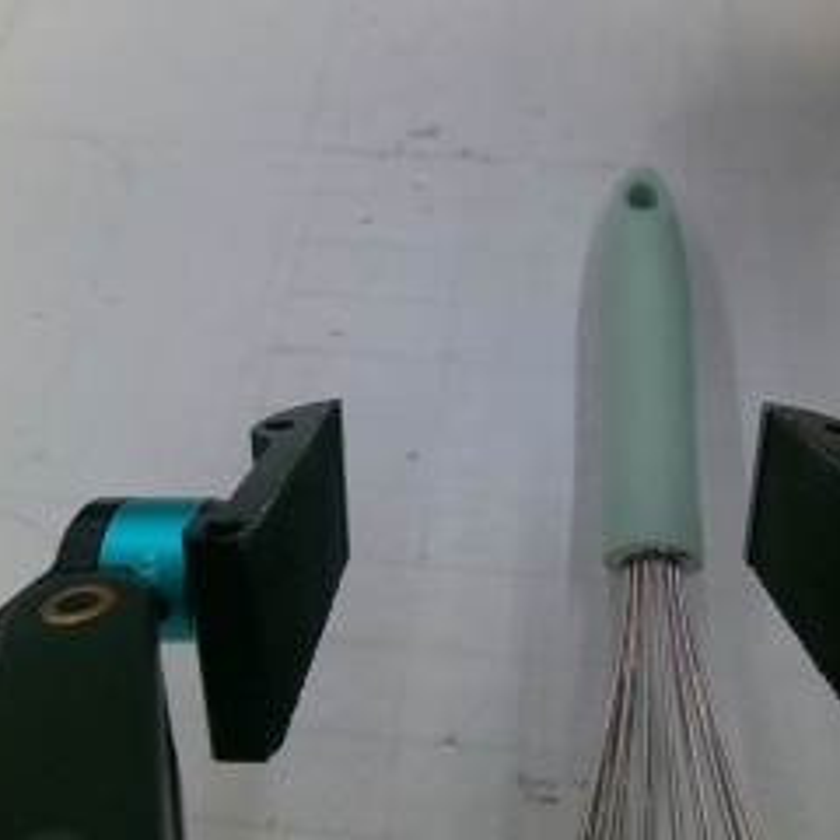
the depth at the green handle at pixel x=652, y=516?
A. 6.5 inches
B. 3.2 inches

A

